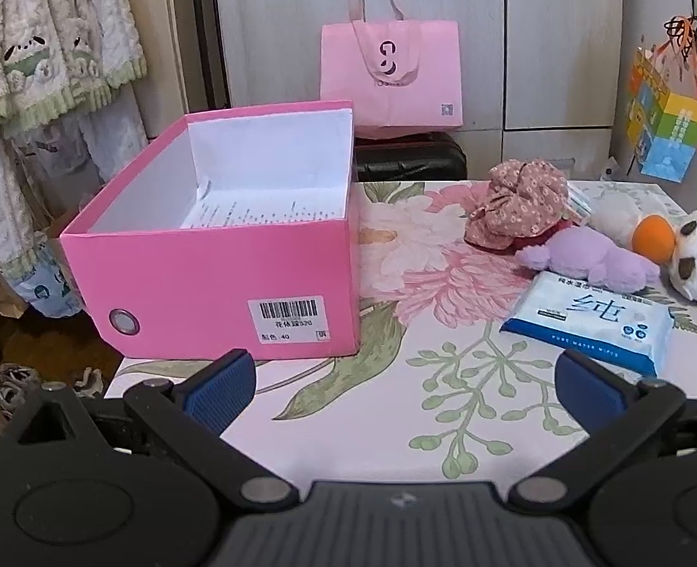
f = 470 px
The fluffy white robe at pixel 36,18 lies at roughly 28.2 inches from the camera.
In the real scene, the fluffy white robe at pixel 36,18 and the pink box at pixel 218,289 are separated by 35.9 inches, point to point.
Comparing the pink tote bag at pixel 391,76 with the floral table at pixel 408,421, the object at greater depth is the pink tote bag.
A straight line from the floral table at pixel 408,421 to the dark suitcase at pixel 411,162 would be 30.8 inches long.
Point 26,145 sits 47.4 inches from the camera.
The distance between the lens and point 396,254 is 17.3 inches.
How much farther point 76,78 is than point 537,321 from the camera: 21.9 inches.
